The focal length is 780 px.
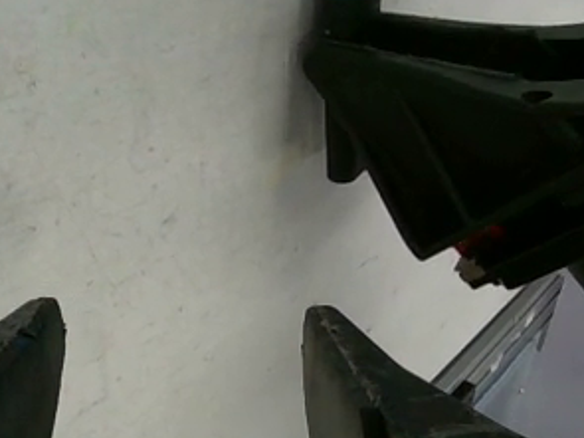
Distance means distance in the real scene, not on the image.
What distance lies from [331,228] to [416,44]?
0.10m

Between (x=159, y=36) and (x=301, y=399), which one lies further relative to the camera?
(x=301, y=399)

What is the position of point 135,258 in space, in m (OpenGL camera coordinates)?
(-0.049, -0.012, -0.241)

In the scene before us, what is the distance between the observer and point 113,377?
254 mm

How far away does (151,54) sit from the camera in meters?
0.22

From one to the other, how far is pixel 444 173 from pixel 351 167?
47 mm

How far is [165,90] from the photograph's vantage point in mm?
226

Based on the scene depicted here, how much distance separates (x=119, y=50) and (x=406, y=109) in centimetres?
9.7

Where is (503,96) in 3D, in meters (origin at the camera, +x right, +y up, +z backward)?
(0.061, 0.036, -0.234)

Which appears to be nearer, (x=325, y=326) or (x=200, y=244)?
(x=325, y=326)

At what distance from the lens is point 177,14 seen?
0.22 meters

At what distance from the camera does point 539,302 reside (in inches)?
30.01

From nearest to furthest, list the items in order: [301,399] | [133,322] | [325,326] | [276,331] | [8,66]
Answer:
1. [325,326]
2. [8,66]
3. [133,322]
4. [276,331]
5. [301,399]

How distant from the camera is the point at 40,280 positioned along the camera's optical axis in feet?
0.69

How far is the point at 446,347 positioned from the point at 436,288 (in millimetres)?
84

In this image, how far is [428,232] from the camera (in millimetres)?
267

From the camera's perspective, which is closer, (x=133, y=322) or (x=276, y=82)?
(x=133, y=322)

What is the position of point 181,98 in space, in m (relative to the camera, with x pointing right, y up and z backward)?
(-0.034, 0.036, -0.233)

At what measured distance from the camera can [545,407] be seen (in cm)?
85.3

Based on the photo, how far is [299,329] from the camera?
358 mm

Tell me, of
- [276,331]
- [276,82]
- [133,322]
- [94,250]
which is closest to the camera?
[94,250]

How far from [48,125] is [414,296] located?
1.028 ft

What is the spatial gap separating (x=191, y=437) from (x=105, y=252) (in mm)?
114
